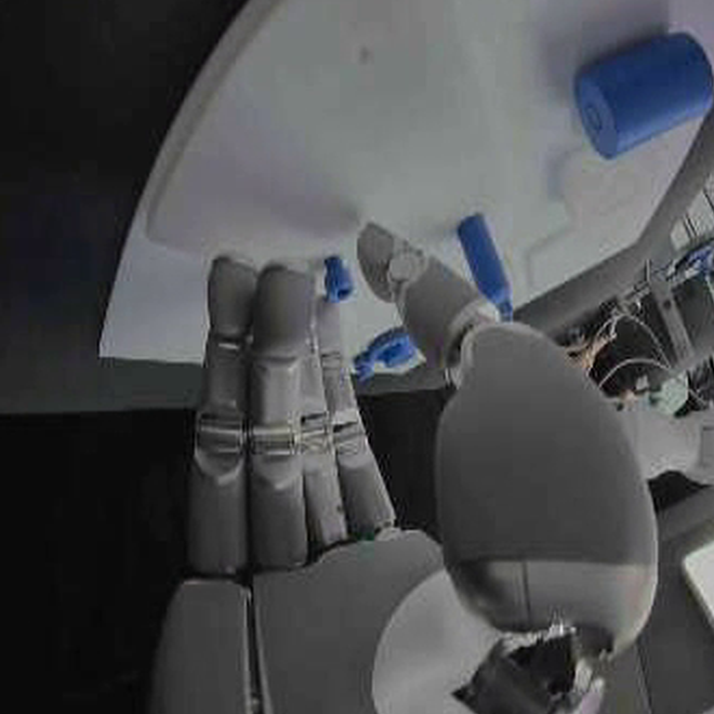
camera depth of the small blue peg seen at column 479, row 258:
12.8 cm
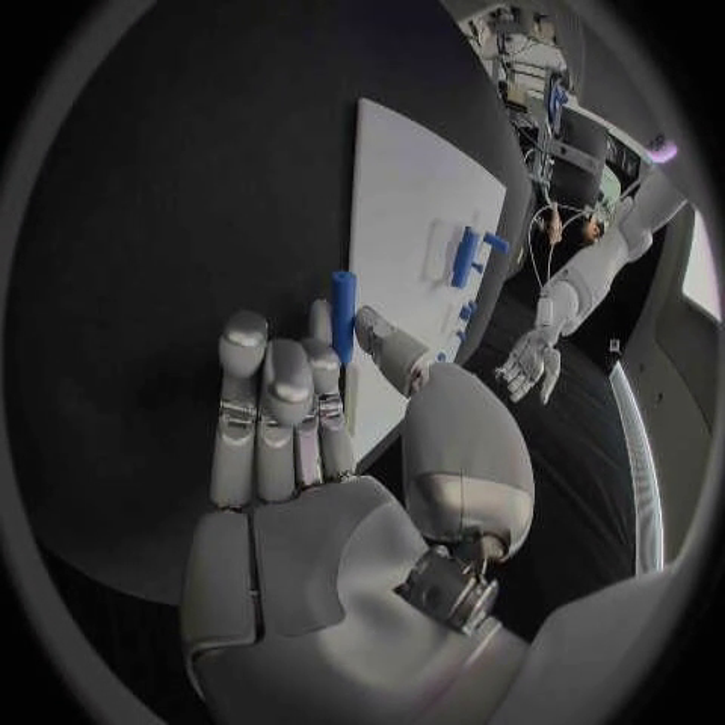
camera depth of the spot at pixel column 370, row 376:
23.6 cm
